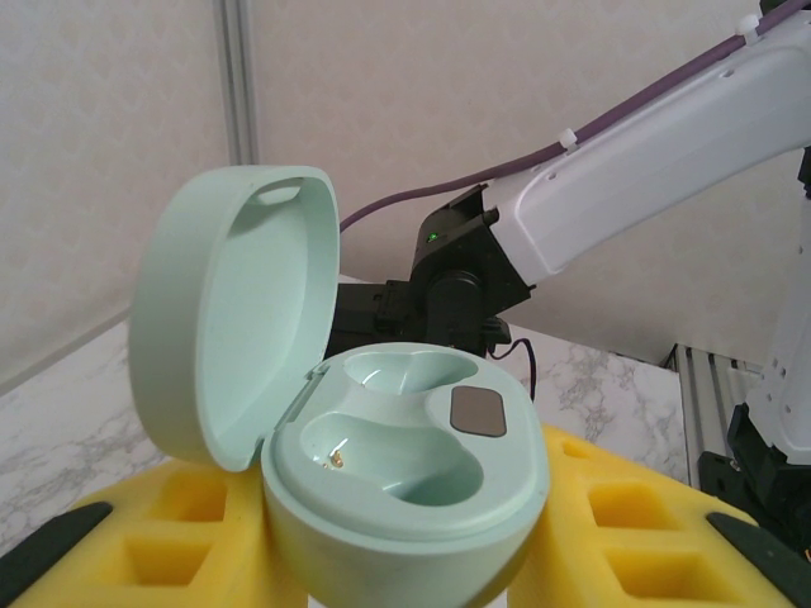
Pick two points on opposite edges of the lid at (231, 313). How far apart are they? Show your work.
True span ≈ 3.6 cm
Edge pixels: (202, 462), (261, 166)
Apparent span = sqrt((261 - 202)^2 + (462 - 166)^2) = 302 px
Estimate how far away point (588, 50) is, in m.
0.580
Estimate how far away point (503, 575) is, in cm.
6.0
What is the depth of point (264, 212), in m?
0.078
